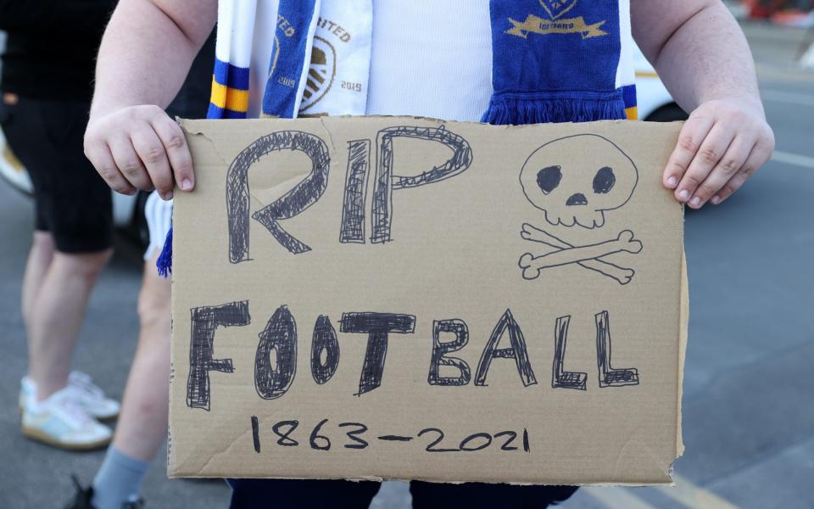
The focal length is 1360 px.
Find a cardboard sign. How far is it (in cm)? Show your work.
Pixel: (427, 304)
Endpoints: (173, 299), (682, 304)
Size in pixels = sqrt((682 - 173)**2 + (304 - 299)**2) = 509 px
Physical size ~ 54.0 cm
Distance = focal length * physical size / size in pixels = 1360 * 54.0 / 509 = 144.3 cm
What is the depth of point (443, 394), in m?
1.458
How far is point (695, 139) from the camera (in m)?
1.419
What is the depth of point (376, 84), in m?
1.518
